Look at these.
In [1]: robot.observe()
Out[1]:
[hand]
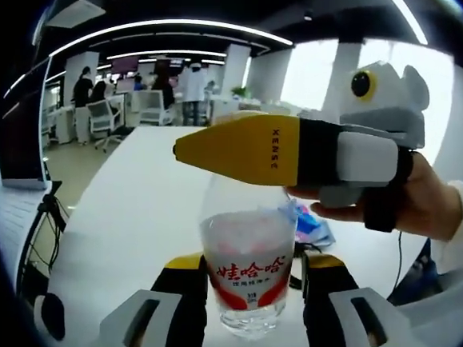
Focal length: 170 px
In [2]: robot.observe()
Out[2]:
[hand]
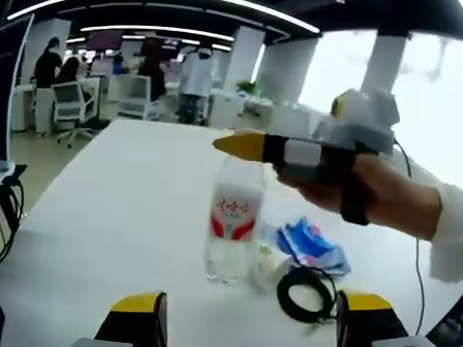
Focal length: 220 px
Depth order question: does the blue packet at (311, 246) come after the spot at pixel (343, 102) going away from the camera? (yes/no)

yes

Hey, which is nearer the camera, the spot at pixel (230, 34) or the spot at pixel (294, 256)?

the spot at pixel (294, 256)

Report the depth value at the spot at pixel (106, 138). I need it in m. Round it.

approx. 0.8 m

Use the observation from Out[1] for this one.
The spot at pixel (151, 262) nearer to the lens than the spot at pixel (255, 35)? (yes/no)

yes

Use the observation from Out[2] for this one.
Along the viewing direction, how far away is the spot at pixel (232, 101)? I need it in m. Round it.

approx. 3.2 m

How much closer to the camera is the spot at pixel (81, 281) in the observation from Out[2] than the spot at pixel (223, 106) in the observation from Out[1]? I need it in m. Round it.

2.8 m

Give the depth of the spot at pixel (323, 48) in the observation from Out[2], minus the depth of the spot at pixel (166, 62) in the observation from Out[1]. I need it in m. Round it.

1.1 m

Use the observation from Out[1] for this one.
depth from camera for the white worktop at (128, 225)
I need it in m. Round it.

approx. 0.3 m

